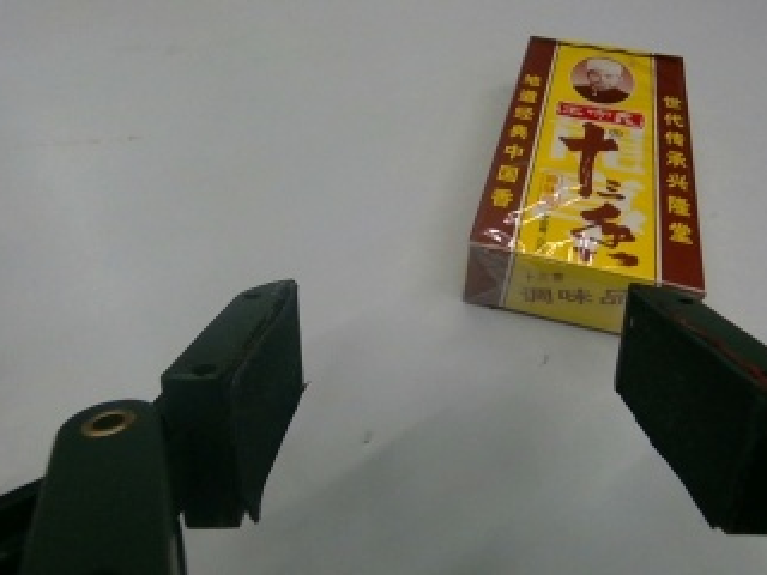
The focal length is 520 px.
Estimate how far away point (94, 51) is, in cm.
24.3
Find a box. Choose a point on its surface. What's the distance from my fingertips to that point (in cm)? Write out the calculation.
Where the fingertips would meet: pixel (454, 322), depth ≈ 11.4 cm
Box: pixel (588, 216), depth ≈ 14.0 cm
Forward = object depth - fingertip depth = 14.0 - 11.4 = 2.6 cm
Right of the fingertips ≈ 3.8 cm
Down from the fingertips ≈ -2.7 cm
Distance = √(forward² + right² + down²) = √(2.6² + 3.8² + (-2.7)²) = 5.3 cm
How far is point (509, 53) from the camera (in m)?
0.243
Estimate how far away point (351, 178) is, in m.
0.187
